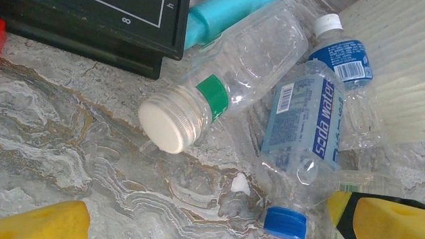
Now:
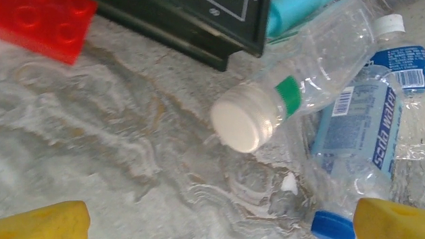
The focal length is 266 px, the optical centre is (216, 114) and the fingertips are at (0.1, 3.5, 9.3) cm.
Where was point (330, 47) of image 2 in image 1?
[252, 46]
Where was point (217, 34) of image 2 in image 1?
[130, 41]
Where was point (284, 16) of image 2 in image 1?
[212, 22]
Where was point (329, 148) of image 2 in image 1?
[274, 144]
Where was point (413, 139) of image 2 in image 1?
[362, 128]
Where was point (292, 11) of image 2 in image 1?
[220, 18]
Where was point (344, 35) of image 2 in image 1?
[268, 34]
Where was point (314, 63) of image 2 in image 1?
[236, 61]
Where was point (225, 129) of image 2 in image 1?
[152, 132]
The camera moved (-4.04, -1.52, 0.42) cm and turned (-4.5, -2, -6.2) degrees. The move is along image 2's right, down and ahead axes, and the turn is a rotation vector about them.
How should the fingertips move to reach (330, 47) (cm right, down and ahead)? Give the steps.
In image 1: (252, 46)
Lens distortion: small
With the camera's turn undone = (252, 46) rotated by (4.5, 2, 6.2) degrees = (271, 28)
Disparity in x = 271 - 330 = -59 px
Pixels from centre = 271 - 216 = 55 px
Depth = (focal length * move right - pixels from centre * move ahead) / disparity = (266 * (-4.04) - 55 * 0.42) / (-59) = (-1074.64 - 23.1) / (-59) = -1097.74 / (-59) = 18.6 cm
Right of the camera = (x - centre x) * depth / focal length = (330 - 216) * 18.6 / 266 = 8.0 cm
Down from the camera = (y - centre y) * depth / focal length = (47 - 114) * 18.6 / 266 = -4.7 cm
Offset = (right, down, depth) - fingertips = (8.0, -4.7, 18.6) - (0.1, 3.5, 9.3) = (7.9, -8.2, 9.3) cm
Would the fingertips close on that exact spot? no
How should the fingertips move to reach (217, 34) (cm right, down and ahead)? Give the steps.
In image 1: (130, 41)
Lens distortion: small
With the camera's turn undone = (130, 41) rotated by (4.5, 2, 6.2) degrees = (148, 10)
Disparity in x = 148 - 217 = -69 px
Pixels from centre = 148 - 216 = -68 px
Depth = (focal length * move right - pixels from centre * move ahead) / disparity = (266 * (-4.04) - (-68) * 0.42) / (-69) = (-1074.64 - (-28.56)) / (-69) = -1046.08 / (-69) = 15.2 cm
Right of the camera = (x - centre x) * depth / focal length = (217 - 216) * 15.2 / 266 = 0.1 cm
Down from the camera = (y - centre y) * depth / focal length = (34 - 114) * 15.2 / 266 = -4.6 cm
Offset = (right, down, depth) - fingertips = (0.1, -4.6, 15.2) - (0.1, 3.5, 9.3) = (0.0, -8.1, 5.9) cm
Would the fingertips close on that exact spot? no
